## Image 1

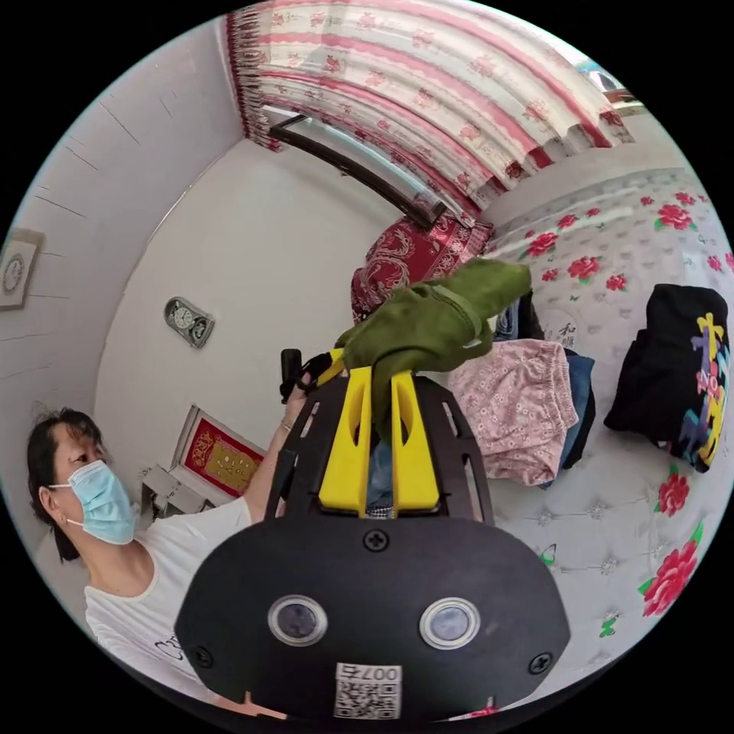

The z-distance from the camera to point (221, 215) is 5 feet.
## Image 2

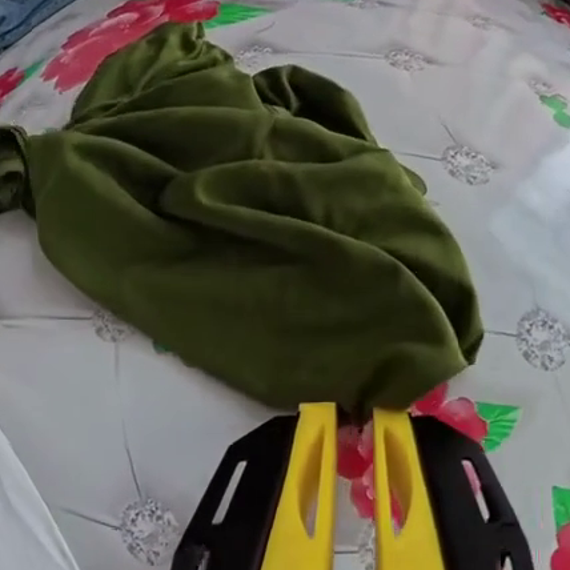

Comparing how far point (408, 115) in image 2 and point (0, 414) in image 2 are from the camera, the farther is point (408, 115) in image 2.
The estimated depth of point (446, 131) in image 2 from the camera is 1 foot.
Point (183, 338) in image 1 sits 5 feet from the camera.
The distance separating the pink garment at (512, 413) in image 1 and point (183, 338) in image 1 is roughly 8 feet.
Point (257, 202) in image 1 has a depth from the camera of 5 feet.
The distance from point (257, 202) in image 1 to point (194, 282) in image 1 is 3 feet.
